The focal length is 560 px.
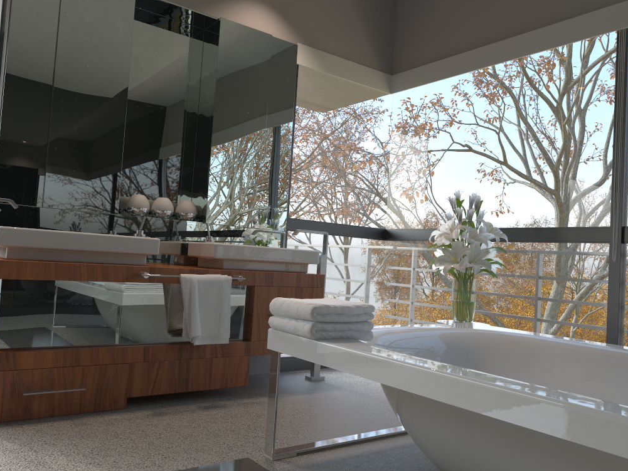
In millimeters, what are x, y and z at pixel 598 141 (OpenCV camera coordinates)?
(2566, -850, 5017)

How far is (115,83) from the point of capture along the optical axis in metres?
3.16

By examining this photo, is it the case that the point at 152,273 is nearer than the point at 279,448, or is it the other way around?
the point at 279,448

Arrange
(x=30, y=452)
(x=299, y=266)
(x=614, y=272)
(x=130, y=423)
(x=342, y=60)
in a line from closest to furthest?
(x=30, y=452), (x=130, y=423), (x=614, y=272), (x=299, y=266), (x=342, y=60)

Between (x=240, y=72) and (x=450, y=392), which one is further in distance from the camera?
(x=240, y=72)

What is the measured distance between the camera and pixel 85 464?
2.03 metres

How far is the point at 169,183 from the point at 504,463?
2.65 meters

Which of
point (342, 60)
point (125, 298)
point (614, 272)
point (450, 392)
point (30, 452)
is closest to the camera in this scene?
point (450, 392)

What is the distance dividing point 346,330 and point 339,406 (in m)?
1.14

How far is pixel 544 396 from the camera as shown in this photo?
132 centimetres

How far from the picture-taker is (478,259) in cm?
318

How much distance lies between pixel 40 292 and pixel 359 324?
1.50 meters

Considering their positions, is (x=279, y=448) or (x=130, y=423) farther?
(x=130, y=423)

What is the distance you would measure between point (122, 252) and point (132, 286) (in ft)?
0.59

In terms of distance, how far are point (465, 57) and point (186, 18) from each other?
1933 mm

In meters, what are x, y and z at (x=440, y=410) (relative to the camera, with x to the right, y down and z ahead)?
(0.42, 0.57, 1.83)

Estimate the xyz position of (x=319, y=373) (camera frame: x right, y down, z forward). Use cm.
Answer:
(4, 92, 372)

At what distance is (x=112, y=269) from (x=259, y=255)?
874 mm

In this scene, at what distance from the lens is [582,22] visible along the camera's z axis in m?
3.26

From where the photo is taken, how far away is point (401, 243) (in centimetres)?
1696

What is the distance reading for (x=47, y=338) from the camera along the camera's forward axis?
2.58 m

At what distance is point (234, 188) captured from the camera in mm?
3625

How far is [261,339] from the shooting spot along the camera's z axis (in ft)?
10.6
